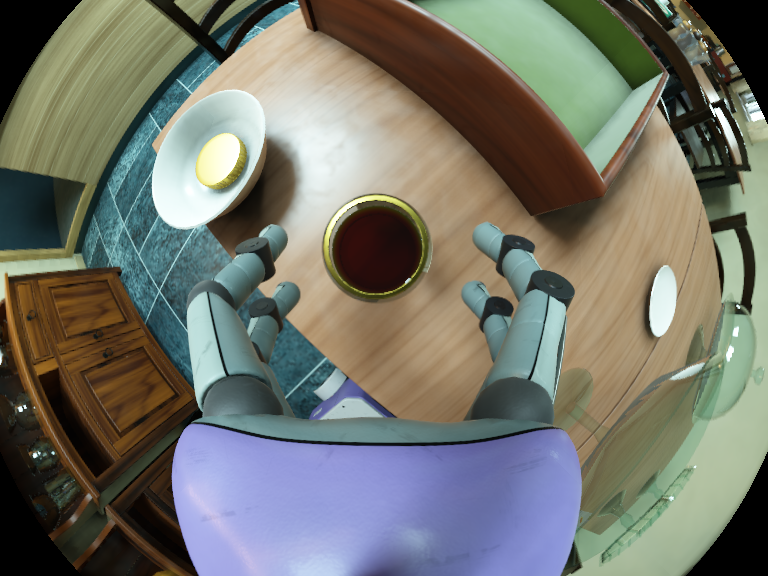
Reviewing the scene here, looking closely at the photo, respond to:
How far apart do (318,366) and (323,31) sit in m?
1.09

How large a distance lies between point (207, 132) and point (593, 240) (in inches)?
18.39

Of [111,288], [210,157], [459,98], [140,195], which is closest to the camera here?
[459,98]

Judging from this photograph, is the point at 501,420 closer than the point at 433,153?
Yes

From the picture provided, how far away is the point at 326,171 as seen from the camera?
222 millimetres

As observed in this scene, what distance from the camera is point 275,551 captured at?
0.02m

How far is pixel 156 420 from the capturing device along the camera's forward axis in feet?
2.20

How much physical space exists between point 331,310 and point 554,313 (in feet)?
0.66

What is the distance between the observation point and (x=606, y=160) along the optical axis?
0.13 meters

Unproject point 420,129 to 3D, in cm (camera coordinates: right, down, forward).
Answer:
(3.7, -16.0, 21.7)

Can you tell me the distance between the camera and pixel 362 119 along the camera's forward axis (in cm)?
21.6

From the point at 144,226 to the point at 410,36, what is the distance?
163.4 centimetres

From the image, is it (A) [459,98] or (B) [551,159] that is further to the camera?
(A) [459,98]

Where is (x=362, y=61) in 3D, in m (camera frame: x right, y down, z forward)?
(-0.025, -0.262, 0.207)

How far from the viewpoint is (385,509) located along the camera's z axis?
0.069 feet

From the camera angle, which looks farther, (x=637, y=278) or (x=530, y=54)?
(x=637, y=278)

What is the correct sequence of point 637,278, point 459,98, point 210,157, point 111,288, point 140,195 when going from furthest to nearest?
1. point 140,195
2. point 111,288
3. point 637,278
4. point 210,157
5. point 459,98

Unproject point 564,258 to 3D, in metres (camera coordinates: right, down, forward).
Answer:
(0.203, -0.033, 0.231)

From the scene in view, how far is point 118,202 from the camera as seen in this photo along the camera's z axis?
92.9 cm

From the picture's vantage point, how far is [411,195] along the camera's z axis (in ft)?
0.74

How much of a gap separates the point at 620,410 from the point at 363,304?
0.47 metres

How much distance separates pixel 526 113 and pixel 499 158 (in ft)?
0.23

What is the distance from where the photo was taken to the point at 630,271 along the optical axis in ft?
0.76
